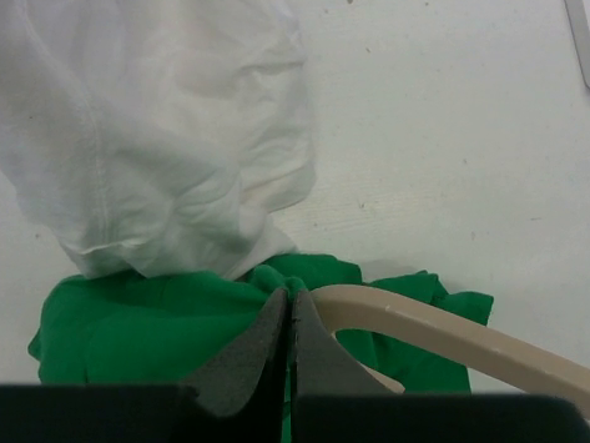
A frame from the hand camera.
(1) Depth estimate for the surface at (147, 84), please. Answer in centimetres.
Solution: The surface at (147, 84) sits 34.2 centimetres from the camera.
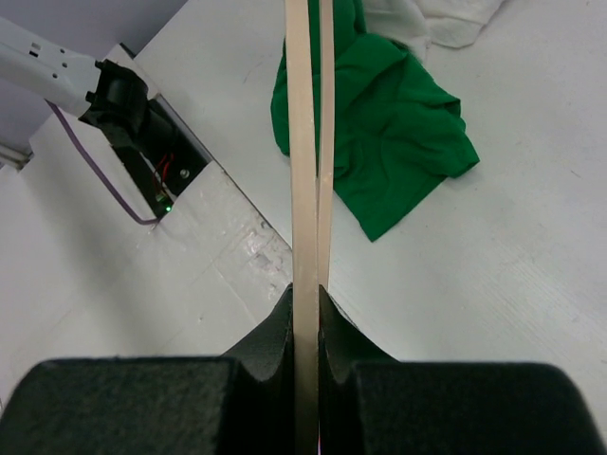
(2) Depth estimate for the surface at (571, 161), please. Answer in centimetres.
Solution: The surface at (571, 161) sits 38.2 centimetres from the camera.
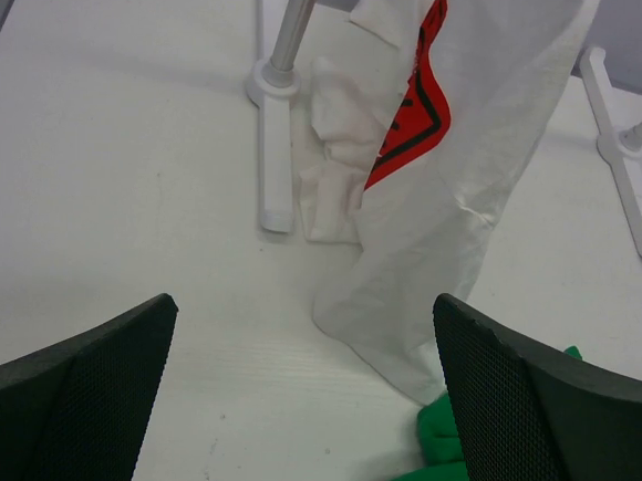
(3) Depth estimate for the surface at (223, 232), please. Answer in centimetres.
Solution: The surface at (223, 232) sits 41.6 centimetres from the camera.
